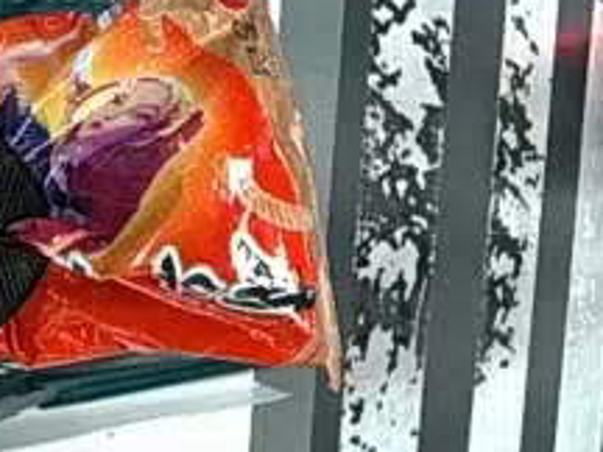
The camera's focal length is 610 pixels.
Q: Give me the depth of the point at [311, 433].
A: Roughly 172 cm.
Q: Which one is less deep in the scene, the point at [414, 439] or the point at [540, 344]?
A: The point at [414, 439].
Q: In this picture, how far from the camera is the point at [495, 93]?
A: Roughly 229 cm.
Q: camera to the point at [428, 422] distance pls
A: Roughly 213 cm.
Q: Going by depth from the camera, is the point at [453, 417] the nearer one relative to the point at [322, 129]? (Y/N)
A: N.
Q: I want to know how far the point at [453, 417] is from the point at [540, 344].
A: Roughly 66 cm.
